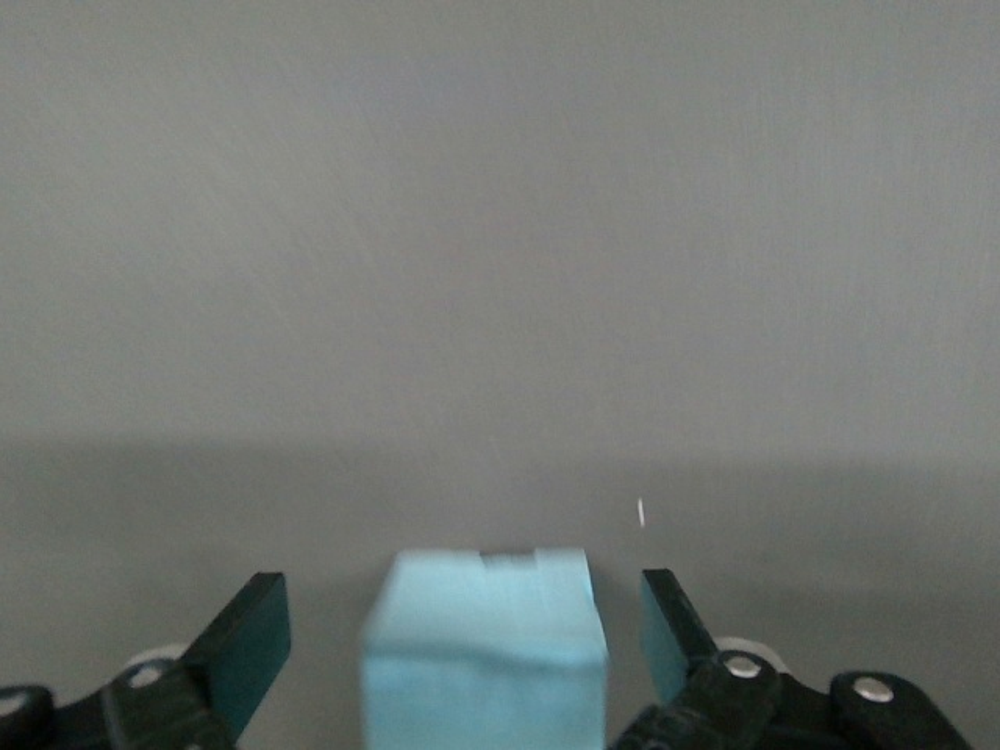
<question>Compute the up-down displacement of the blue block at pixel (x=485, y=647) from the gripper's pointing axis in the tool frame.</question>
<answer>down: 0.5 cm</answer>
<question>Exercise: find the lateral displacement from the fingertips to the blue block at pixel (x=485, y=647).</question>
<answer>right: 0.5 cm</answer>
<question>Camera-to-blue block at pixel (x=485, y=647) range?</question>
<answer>15.5 cm</answer>
